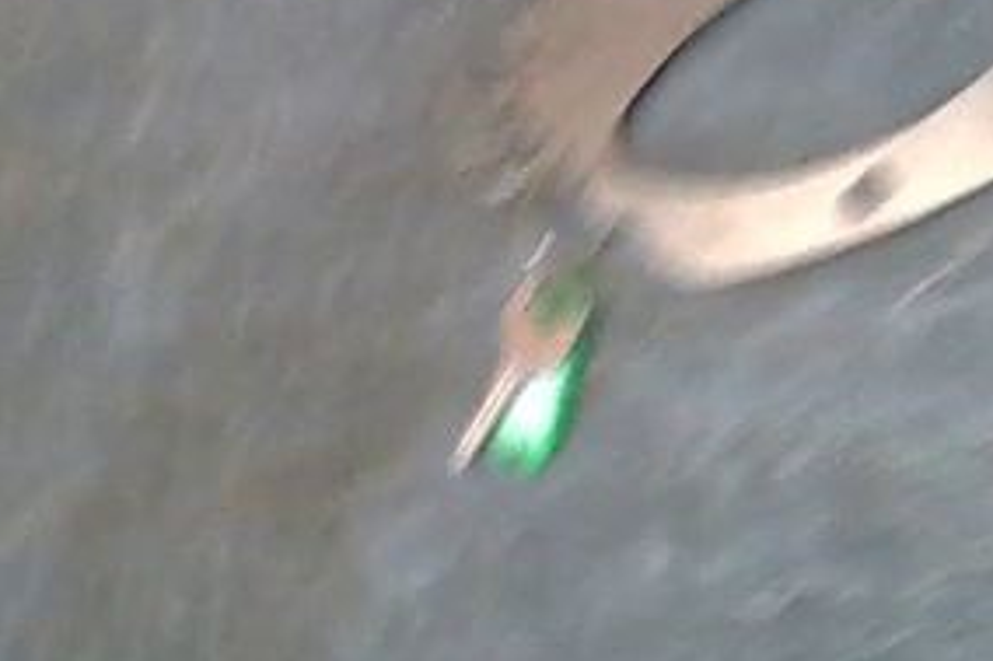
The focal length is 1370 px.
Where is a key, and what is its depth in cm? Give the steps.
Pixel: (550, 313)
Endpoints: (474, 459), (568, 272)
Span in pixels = sqrt((568 - 474)**2 + (459 - 272)**2) = 209 px
True span ~ 5.4 cm
Depth = focal length * true span / span in pixels = 1370 * 5.4 / 209 = 35.4 cm
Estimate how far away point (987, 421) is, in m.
0.272
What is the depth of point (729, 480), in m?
0.306
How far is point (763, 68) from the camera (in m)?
0.326
